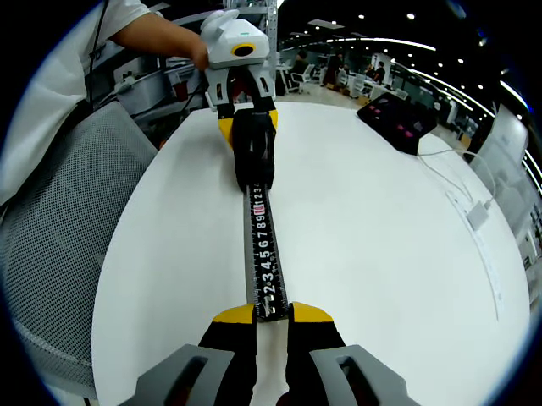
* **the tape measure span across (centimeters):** 2.5
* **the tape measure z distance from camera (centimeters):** 12.7
